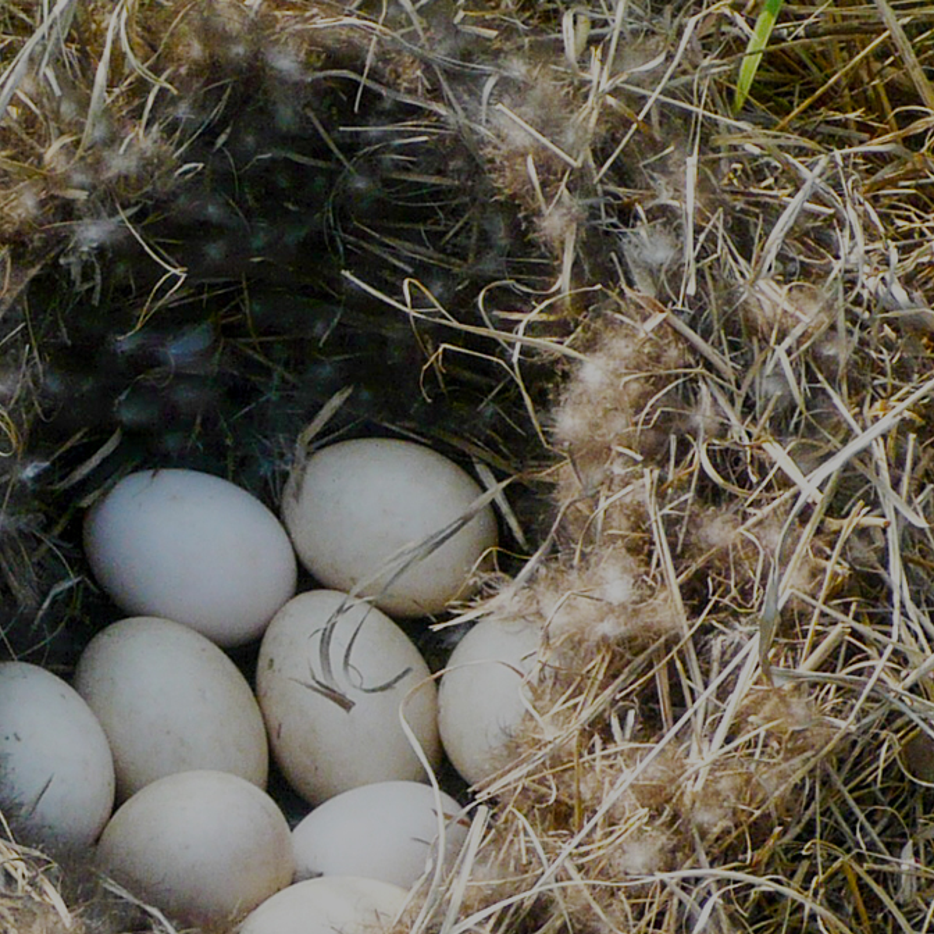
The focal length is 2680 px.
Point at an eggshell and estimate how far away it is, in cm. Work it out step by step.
Pixel: (342, 697)
Edges: (298, 596), (381, 780)
Apparent span = √((381 − 298)² + (780 − 596)²) = 202 px
Real span ≈ 5.3 cm
Depth = focal length × real span / apparent span = 2680 × 5.3 / 202 = 70.3 cm
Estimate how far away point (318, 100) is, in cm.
70.1
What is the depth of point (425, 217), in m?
0.728
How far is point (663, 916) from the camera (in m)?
0.606
